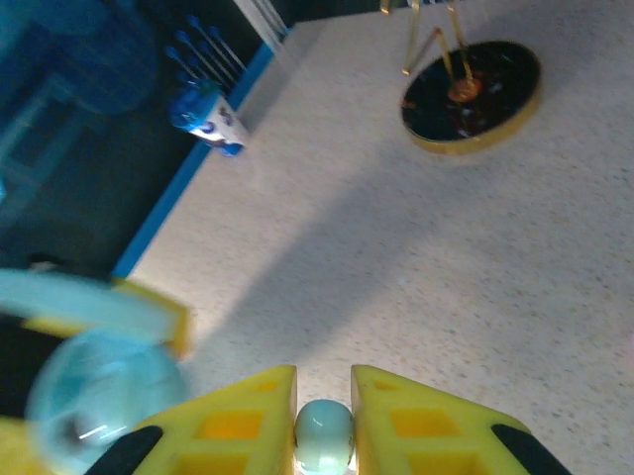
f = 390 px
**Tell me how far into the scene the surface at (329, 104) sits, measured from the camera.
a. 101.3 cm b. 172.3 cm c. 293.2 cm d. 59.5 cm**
d

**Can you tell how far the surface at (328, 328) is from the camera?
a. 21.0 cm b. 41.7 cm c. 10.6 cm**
b

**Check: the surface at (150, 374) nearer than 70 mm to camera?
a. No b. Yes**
a

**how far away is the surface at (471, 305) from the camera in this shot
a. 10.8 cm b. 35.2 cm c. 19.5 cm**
b

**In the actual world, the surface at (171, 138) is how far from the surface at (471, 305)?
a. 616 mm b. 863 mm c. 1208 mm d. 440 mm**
a

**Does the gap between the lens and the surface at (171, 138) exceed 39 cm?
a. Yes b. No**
a

